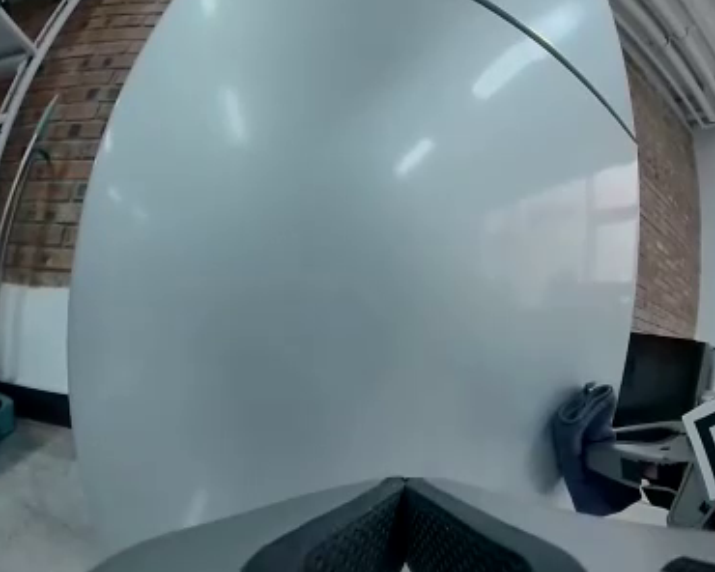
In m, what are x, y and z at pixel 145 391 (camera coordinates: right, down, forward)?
(-0.120, 0.054, 0.141)

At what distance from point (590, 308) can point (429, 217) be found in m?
0.200

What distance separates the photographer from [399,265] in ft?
0.587

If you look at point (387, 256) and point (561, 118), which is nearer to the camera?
point (387, 256)

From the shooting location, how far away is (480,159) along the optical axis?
0.646ft

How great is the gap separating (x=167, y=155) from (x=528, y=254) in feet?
0.820

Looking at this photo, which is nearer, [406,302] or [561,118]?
[406,302]

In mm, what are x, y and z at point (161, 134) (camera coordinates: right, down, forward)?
(-111, -88, 148)

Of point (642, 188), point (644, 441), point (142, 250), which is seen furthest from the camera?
point (642, 188)

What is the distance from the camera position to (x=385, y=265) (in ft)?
0.581

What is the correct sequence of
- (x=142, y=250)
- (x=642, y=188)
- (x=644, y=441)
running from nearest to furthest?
(x=142, y=250) < (x=644, y=441) < (x=642, y=188)

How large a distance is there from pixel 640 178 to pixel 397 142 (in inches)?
77.55

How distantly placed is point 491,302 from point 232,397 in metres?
0.181

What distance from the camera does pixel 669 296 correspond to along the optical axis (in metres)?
1.293

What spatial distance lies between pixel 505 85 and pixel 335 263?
207 mm

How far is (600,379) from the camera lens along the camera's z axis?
248 mm

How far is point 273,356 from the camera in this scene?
0.160m

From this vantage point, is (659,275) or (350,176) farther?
(659,275)

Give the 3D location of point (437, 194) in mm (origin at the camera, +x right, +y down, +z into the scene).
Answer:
(51, -61, 187)

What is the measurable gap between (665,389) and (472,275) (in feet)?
4.652

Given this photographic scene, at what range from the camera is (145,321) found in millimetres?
143

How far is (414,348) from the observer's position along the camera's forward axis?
7.16 inches

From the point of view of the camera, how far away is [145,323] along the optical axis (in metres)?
0.143
